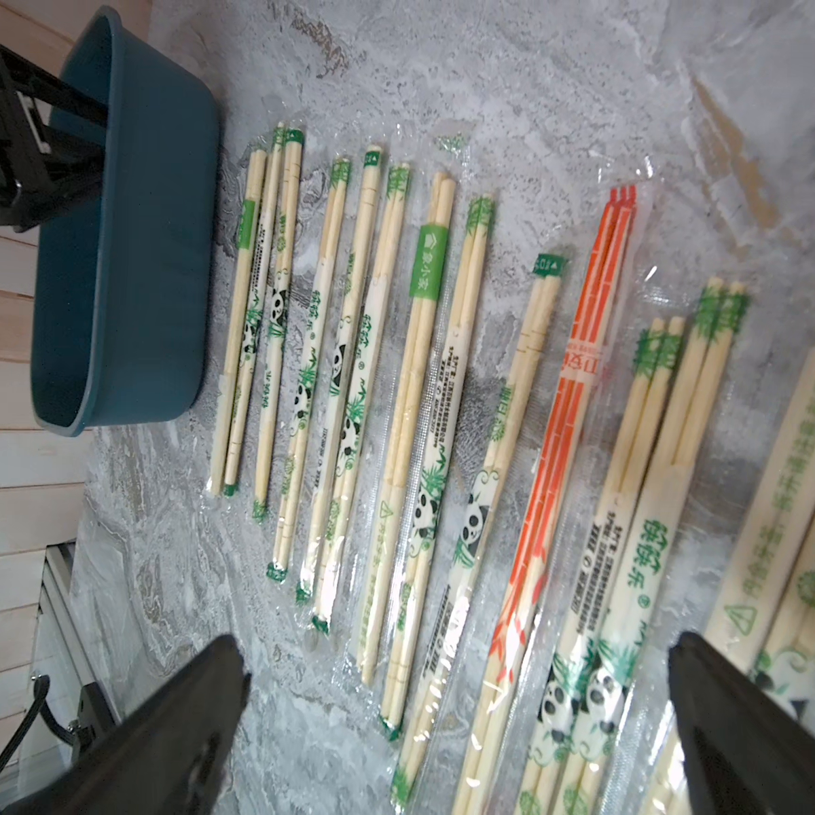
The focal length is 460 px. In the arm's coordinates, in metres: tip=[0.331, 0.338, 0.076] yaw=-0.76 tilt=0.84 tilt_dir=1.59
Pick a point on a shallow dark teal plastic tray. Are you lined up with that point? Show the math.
Shallow dark teal plastic tray: pixel (117, 358)
Spot straight below the gripper: (582, 595)
Gap right in the picture ~ -0.252 m
Gap up in the picture ~ 0.088 m
Picture right, in the arm's axes = (cos(yaw), sin(yaw)) = (cos(-0.76), sin(-0.76)) = (0.725, -0.689)
Picture up, in the arm's axes = (-sin(yaw), cos(yaw)) = (0.689, 0.725)
Move = gap right * picture right + gap up * picture up = -0.252 * (0.725, -0.689) + 0.088 * (0.689, 0.725) = (-0.122, 0.237) m
Goal = tip + move = (0.331, 0.338) + (-0.122, 0.237) = (0.209, 0.575) m
Length of the move = sqrt((-0.122)**2 + 0.237**2) = 0.267 m
Lined up (within 0.02 m)? 0.267 >= 0.02, so no
